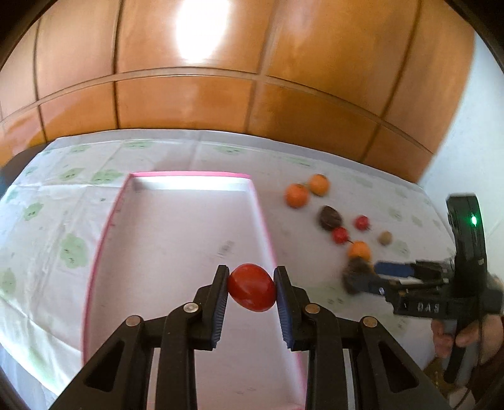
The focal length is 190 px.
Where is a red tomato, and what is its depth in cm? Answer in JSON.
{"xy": [251, 286], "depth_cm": 9.8}
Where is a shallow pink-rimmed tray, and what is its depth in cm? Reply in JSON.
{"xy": [172, 226], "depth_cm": 22.9}
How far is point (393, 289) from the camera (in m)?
0.126
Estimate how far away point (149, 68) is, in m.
0.314
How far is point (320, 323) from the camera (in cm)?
6.0
